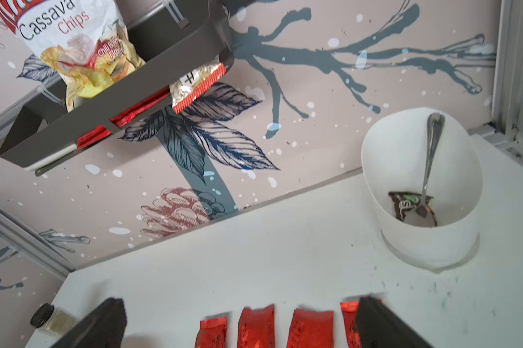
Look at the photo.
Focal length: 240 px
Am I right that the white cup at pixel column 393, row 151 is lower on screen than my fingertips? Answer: No.
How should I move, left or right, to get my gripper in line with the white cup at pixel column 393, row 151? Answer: Right.
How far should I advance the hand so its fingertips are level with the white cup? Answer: 25.5 cm.
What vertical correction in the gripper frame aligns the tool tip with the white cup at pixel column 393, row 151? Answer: 4.3 cm down.
